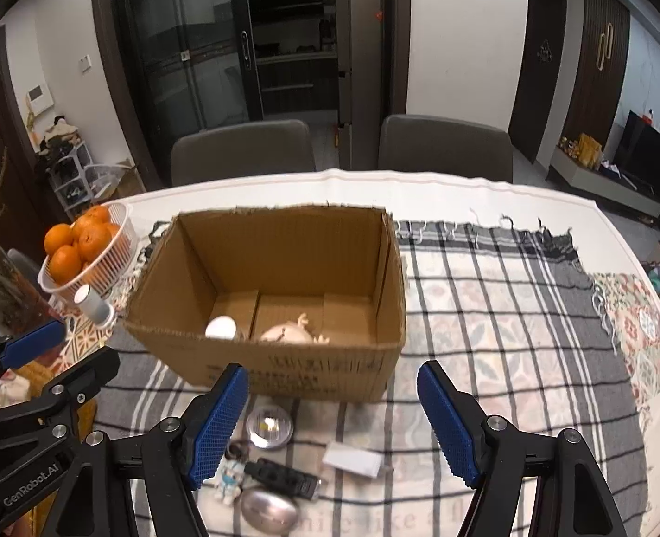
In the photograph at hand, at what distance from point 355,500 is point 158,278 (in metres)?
0.299

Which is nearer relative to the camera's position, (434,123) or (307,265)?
(307,265)

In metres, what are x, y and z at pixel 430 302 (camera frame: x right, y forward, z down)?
(0.138, 0.374, 0.045)

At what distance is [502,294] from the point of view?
376 mm

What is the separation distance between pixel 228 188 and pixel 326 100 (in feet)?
9.431

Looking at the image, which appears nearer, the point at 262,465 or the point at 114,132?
the point at 262,465

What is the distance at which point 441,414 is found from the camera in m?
0.076

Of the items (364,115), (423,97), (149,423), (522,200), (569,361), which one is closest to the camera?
(149,423)

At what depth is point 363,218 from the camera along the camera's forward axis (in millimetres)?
278

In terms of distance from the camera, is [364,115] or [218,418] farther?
[364,115]

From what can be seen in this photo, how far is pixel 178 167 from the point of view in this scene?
2.050 ft

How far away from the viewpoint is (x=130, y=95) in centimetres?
112.4

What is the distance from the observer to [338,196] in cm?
55.2

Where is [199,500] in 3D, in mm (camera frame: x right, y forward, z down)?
(-143, 209, 247)

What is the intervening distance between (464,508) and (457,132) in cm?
74.5

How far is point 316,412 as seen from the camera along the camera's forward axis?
28.3 centimetres

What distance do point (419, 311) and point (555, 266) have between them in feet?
1.016

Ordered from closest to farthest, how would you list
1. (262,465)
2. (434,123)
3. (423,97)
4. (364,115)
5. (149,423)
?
(262,465), (149,423), (434,123), (423,97), (364,115)

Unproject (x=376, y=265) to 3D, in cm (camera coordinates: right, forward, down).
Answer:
(5.4, 32.6, -0.4)

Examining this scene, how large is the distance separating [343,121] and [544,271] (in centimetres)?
145.2

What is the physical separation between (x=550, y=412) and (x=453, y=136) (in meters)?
0.627

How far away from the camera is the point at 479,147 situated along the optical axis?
0.614 m

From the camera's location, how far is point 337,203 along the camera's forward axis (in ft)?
1.761
